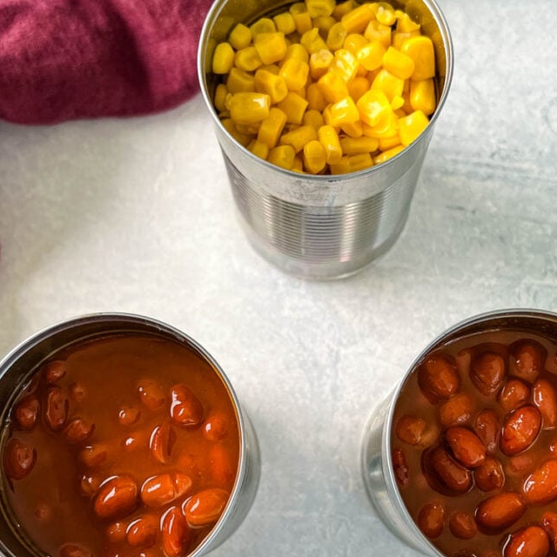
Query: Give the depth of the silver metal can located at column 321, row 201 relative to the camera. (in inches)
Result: The camera is 15.8 inches from the silver metal can located at column 321, row 201.
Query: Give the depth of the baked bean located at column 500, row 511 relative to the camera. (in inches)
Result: The camera is 15.9 inches from the baked bean located at column 500, row 511.
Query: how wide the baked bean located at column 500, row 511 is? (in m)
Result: I'd say 0.010 meters.
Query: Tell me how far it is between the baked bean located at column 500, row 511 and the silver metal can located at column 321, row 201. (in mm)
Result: Around 106 millimeters.
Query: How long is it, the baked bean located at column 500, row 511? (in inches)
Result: I'd put the baked bean located at column 500, row 511 at 0.6 inches.
